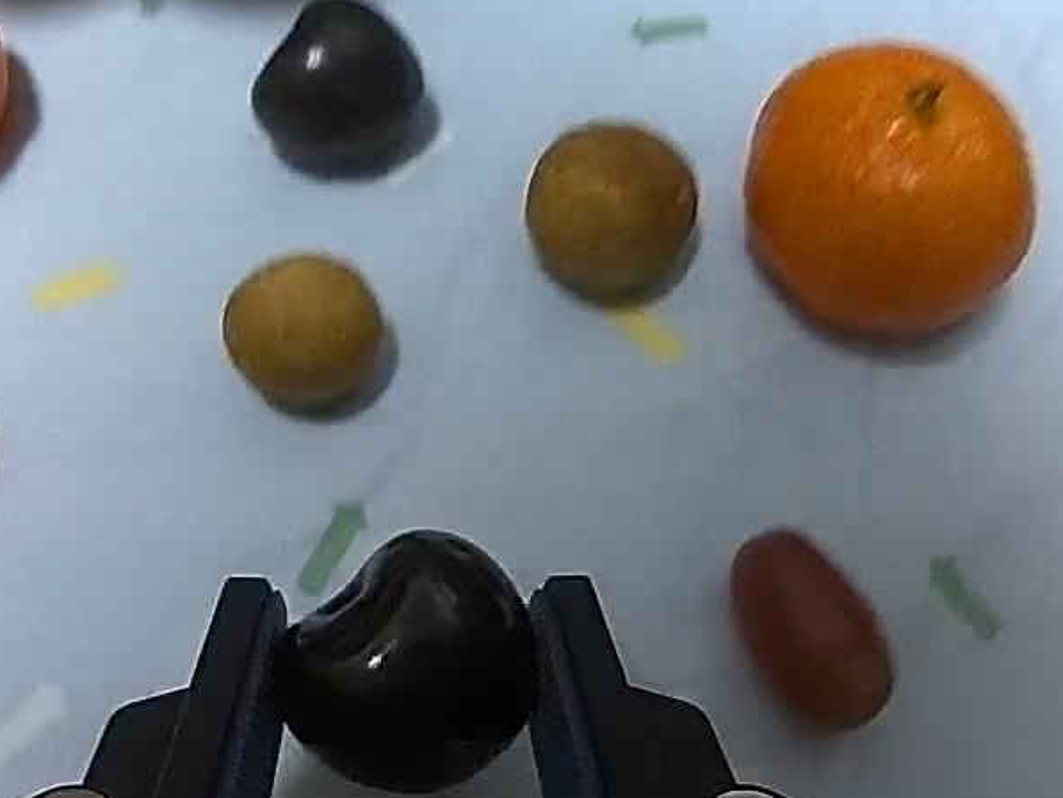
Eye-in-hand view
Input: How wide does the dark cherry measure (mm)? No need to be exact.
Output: About 27 millimeters.
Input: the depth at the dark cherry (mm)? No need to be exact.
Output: About 105 millimeters.
